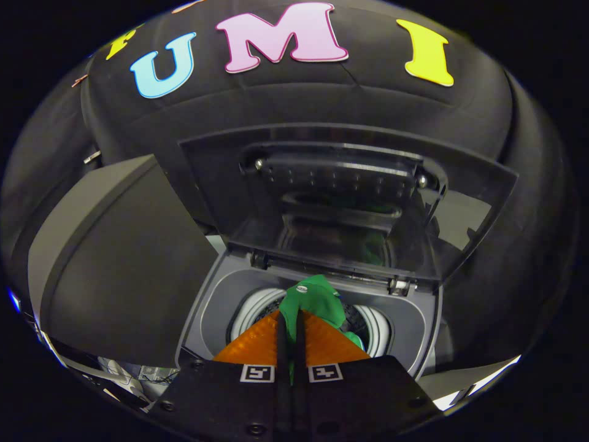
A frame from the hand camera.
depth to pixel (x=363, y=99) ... 44.1 centimetres
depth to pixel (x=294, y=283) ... 30.2 centimetres
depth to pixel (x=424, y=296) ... 24.8 centimetres
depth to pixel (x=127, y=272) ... 17.4 centimetres
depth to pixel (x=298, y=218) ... 22.6 centimetres
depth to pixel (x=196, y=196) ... 87.7 centimetres
